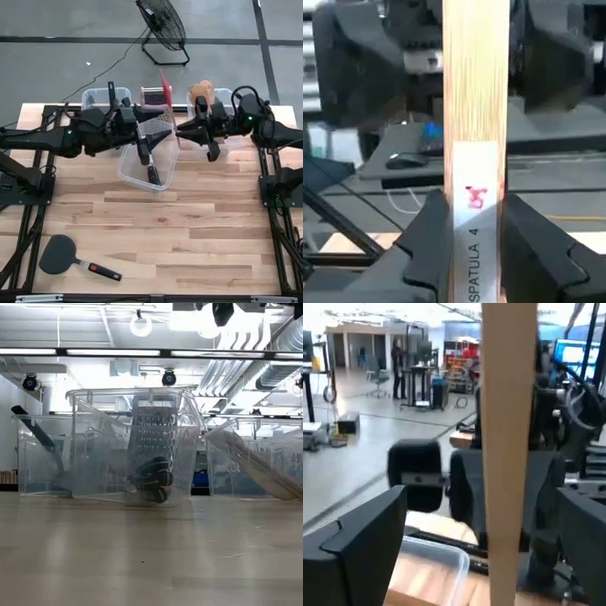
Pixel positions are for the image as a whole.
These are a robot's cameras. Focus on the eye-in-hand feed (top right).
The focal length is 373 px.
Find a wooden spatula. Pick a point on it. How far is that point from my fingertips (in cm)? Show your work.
Where the fingertips would meet: at (476, 207), depth: about 10.9 cm
Wooden spatula: at (476, 111), depth: about 8.7 cm
Forward = object depth - fingertip depth = 8.7 - 10.9 = -2.2 cm
Right of the fingertips: about -0.2 cm
Down from the fingertips: about -2.6 cm
Straight-line distance = sqrt(forward^2 + right^2 + down^2) = sqrt((-2.2)^2 + (-0.2)^2 + (-2.6)^2) = 3.4 cm
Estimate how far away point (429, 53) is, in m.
0.201
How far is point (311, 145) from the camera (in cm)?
282.2
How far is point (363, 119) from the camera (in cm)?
18.0
